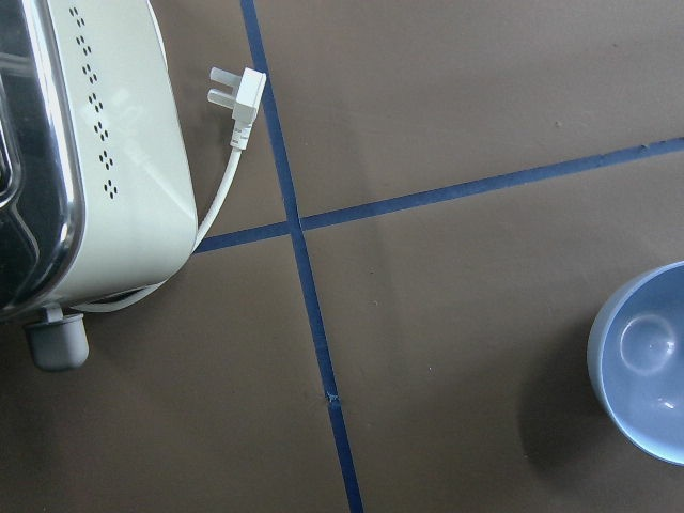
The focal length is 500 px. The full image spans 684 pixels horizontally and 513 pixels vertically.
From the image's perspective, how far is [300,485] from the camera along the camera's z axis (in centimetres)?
37.9

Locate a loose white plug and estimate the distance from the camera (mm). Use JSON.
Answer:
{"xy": [237, 96], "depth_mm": 339}

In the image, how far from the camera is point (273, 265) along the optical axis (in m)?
0.375

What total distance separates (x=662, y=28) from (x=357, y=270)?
288 millimetres

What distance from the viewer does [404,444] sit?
0.377 metres

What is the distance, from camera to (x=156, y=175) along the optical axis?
28.9 centimetres

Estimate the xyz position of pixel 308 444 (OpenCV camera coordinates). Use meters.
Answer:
(-0.026, 0.141, 0.378)

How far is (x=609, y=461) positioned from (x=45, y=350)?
38.8cm

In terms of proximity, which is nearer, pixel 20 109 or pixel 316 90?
pixel 20 109

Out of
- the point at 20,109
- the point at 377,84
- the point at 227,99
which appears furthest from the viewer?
the point at 377,84

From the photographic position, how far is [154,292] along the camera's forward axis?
1.237 ft

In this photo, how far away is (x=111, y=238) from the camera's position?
231 mm

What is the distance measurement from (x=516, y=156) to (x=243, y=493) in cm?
32.8

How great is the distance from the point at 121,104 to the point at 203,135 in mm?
115

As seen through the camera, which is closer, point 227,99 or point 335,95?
point 227,99

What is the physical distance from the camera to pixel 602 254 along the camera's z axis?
37.2 cm

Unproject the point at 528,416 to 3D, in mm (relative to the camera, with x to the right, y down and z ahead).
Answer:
(141, 119, 376)

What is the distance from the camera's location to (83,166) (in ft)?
0.680
